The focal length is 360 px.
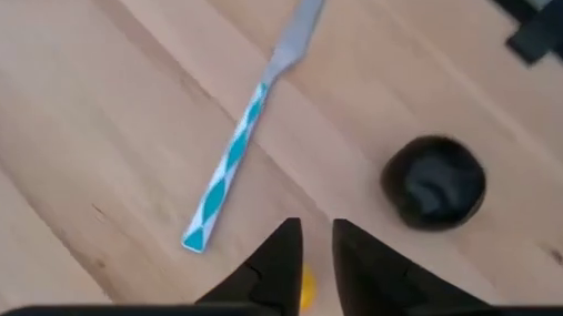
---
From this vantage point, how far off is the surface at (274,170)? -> 24.0 centimetres
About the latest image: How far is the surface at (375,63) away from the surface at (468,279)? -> 15.7 centimetres
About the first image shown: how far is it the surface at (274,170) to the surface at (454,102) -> 13.3 centimetres
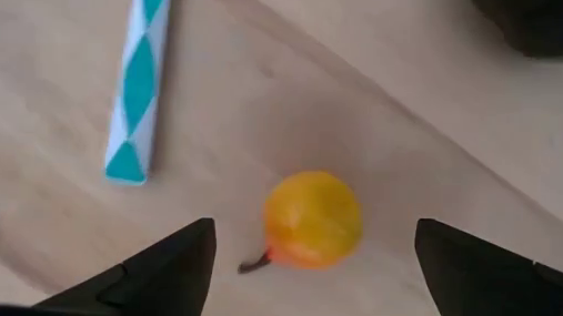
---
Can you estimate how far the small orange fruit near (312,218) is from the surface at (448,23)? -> 7.9 centimetres
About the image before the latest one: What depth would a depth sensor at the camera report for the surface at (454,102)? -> 24.9 centimetres
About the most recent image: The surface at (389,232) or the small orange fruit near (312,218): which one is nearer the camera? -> The small orange fruit near (312,218)
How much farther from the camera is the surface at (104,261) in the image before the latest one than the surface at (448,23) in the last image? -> 11.0 centimetres
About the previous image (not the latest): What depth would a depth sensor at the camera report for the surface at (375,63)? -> 25.5 centimetres
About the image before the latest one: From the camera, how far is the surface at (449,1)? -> 26.5 centimetres
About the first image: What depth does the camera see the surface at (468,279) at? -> 22.4 centimetres
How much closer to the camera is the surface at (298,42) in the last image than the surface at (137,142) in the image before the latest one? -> 12.2 centimetres
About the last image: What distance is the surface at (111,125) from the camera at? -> 12.0 centimetres
